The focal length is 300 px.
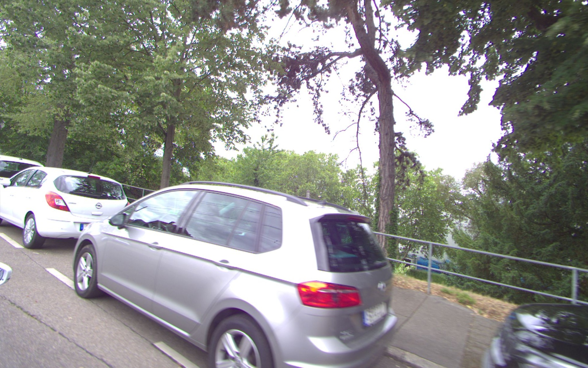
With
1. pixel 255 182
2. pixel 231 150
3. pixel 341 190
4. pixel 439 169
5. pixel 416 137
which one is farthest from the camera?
pixel 341 190

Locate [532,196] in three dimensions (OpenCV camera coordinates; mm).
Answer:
(10275, 158, 13075)

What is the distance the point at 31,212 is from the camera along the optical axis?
215 inches

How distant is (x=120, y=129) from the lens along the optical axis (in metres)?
10.7

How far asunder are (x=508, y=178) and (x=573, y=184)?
237cm

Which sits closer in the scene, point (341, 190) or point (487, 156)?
point (487, 156)

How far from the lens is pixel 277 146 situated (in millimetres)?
24408

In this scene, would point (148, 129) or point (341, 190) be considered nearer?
point (148, 129)

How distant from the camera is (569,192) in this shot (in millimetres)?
13543

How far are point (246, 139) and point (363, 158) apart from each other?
5505 millimetres

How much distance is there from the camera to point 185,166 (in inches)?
1095

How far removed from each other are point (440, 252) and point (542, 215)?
110 ft

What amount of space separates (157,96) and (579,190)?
1569cm

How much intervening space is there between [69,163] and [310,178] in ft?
115

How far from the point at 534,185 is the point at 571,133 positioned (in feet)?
33.9

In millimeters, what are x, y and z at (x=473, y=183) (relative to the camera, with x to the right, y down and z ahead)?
(20430, -956, 34753)

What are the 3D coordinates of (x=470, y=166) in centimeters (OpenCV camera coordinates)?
(2263, -327, 3910)

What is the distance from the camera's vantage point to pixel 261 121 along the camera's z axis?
15.0 m

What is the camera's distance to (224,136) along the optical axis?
47.8 feet

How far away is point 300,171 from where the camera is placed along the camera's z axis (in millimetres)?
53450

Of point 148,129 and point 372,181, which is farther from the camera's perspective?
point 372,181

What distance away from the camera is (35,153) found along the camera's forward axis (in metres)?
21.2

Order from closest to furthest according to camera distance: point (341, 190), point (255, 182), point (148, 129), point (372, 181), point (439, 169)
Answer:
point (148, 129), point (255, 182), point (439, 169), point (372, 181), point (341, 190)
